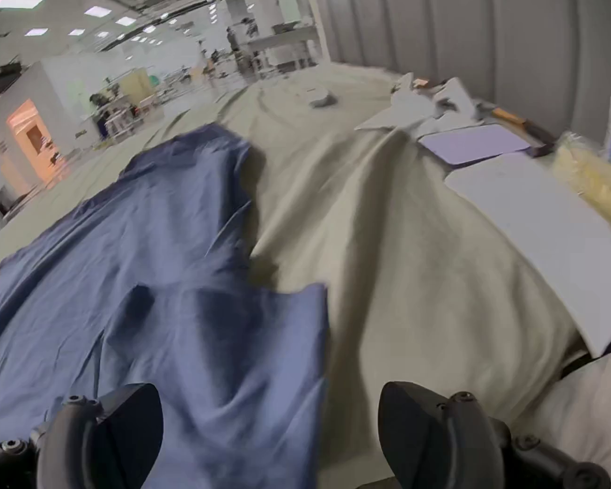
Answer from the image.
The surface at column 398, row 368 appears at a camera distance of 13.4 cm.
By my estimate, the surface at column 320, row 224 is 22.7 cm from the camera.
Looking at the surface at column 295, row 426 and the surface at column 460, row 364, the one further back is the surface at column 460, row 364.
The range from the camera to the surface at column 257, row 308 is 16.1 cm.
Comparing the surface at column 457, row 271 and the surface at column 137, row 147, the more distant object is the surface at column 137, row 147.
